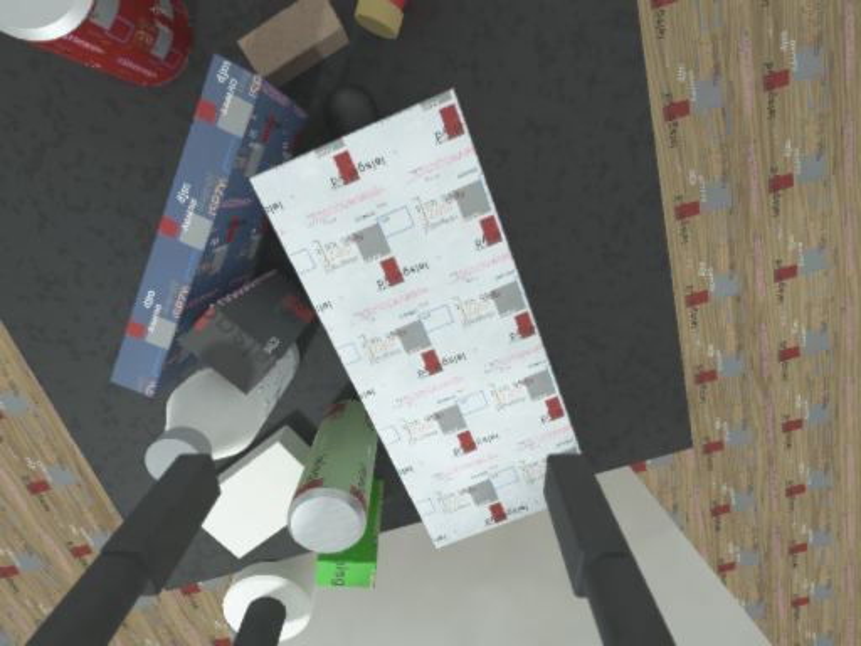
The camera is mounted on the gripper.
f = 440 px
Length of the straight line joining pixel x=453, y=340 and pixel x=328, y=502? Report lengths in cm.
13.6
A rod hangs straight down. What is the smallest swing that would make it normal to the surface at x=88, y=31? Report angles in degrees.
90
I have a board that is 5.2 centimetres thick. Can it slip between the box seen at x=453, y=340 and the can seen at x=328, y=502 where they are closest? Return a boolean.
False
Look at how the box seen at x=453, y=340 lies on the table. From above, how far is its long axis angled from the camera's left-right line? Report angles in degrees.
68
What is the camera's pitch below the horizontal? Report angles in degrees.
73
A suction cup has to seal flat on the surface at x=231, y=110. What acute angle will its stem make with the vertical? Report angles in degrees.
0
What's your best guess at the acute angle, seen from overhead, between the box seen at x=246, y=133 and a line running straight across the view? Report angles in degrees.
64
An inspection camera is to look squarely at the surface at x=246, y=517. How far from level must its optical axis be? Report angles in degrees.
90
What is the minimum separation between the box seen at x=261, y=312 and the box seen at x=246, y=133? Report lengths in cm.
0.8
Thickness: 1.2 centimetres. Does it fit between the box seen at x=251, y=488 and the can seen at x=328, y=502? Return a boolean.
True
